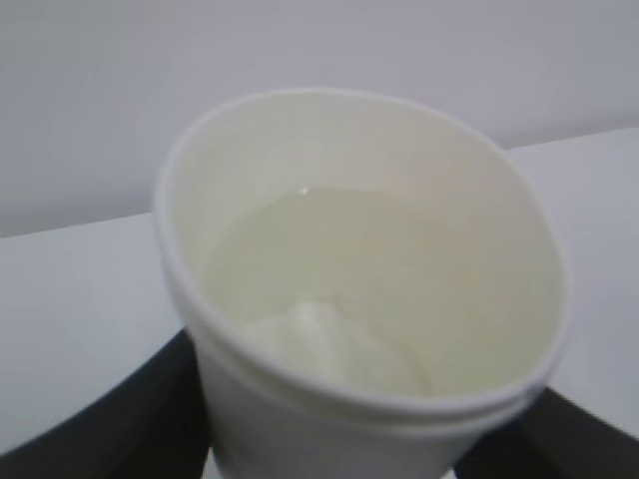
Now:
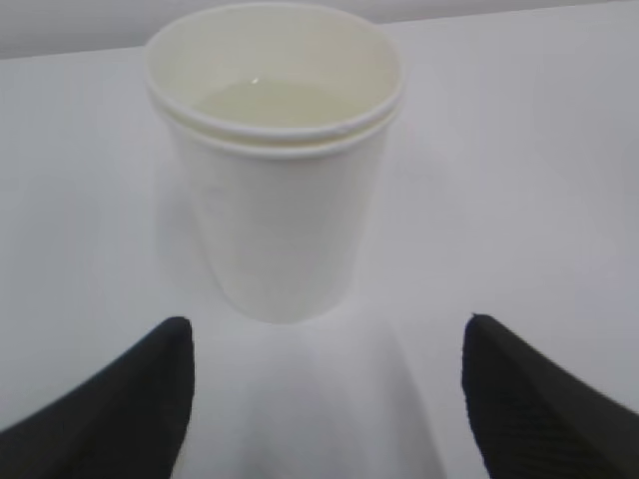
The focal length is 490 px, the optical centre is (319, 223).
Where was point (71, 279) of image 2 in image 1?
out of view
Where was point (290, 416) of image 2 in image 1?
out of view
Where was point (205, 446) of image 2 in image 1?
out of view
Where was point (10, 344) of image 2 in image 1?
out of view
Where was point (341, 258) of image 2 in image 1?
out of view
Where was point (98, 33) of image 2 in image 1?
[34, 209]
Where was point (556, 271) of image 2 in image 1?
out of view
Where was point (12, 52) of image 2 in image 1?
out of view
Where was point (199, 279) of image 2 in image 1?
out of view
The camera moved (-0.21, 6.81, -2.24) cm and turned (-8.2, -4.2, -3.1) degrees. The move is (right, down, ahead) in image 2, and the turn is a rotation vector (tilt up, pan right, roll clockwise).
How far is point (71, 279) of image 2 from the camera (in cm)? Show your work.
Match in image 1: out of view, so can't triangulate
Depth ≈ 19.1 cm
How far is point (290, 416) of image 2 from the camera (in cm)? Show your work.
Match in image 1: out of view, so can't triangulate
Depth ≈ 15.3 cm
